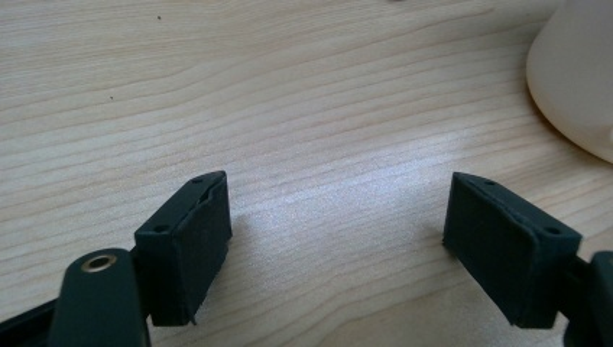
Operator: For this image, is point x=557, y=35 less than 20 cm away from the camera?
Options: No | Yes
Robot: Yes
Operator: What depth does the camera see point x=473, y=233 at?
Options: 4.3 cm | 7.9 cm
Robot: 7.9 cm
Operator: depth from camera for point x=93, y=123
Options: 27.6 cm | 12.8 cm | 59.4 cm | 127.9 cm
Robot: 12.8 cm
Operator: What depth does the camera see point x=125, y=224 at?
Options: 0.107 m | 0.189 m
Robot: 0.107 m
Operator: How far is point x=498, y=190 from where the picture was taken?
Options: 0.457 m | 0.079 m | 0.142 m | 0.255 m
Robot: 0.079 m
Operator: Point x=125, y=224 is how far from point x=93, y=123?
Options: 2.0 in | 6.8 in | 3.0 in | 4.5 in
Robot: 2.0 in
